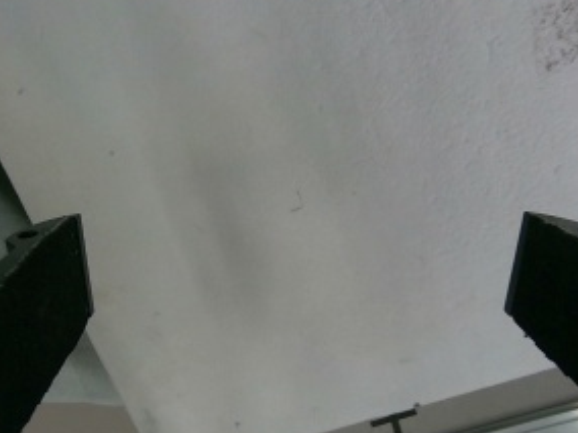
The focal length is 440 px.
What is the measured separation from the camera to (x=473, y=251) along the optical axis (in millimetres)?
183

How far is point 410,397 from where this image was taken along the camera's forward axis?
0.651ft

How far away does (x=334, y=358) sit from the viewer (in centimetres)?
18.9

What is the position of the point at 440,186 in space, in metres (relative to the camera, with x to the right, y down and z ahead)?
(0.058, -0.012, 0.175)

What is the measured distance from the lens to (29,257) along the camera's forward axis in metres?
0.071

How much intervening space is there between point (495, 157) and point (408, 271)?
0.054m

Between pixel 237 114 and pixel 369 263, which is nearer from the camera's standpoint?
pixel 237 114

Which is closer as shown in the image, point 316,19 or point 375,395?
point 316,19

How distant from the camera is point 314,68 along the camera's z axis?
0.520 feet

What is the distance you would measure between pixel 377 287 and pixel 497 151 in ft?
0.227

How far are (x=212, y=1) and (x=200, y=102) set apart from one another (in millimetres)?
34

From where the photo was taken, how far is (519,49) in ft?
0.542

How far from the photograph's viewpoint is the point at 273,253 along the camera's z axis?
174 millimetres

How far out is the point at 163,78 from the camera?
153mm

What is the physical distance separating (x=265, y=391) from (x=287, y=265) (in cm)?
5.8

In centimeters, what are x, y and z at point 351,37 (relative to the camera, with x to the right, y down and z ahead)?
(2.1, -6.3, 15.7)

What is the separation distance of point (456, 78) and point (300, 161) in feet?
0.209

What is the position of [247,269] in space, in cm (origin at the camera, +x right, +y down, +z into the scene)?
(-1.7, 2.1, 17.5)

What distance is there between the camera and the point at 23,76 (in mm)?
148

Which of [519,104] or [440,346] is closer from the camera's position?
[519,104]

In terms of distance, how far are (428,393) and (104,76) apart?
18.5 cm
